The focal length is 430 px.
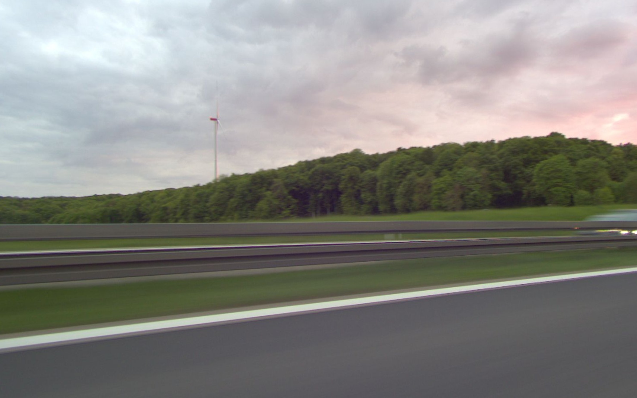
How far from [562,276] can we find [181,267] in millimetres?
7862

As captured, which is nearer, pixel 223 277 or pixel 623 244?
pixel 223 277

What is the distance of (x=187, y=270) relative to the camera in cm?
620

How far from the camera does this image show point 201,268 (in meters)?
6.32

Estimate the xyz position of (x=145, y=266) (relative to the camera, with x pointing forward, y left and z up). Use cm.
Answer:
(600, 242, -91)

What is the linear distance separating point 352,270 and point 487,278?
277 centimetres

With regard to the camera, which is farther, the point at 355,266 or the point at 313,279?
the point at 355,266

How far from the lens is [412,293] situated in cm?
699

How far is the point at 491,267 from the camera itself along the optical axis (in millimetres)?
9962

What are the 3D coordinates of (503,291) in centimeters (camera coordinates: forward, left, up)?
(737, -324, -156)

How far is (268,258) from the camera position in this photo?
22.6 feet

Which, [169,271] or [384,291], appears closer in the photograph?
[169,271]

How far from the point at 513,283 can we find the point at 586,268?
342cm

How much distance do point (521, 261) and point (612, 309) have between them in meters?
4.13

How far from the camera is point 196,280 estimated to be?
7.16 meters

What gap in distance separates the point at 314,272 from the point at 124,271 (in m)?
3.93

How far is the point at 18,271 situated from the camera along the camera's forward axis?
5.27m

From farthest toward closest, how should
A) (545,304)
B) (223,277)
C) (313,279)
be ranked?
(223,277) → (313,279) → (545,304)

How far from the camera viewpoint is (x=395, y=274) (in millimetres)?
8401

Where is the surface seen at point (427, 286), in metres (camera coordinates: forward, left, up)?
(7.69, -1.99, -1.52)

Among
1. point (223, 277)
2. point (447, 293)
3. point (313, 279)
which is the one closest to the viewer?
point (447, 293)

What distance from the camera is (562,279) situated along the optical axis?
865 centimetres

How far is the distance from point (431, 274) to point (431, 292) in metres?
1.24
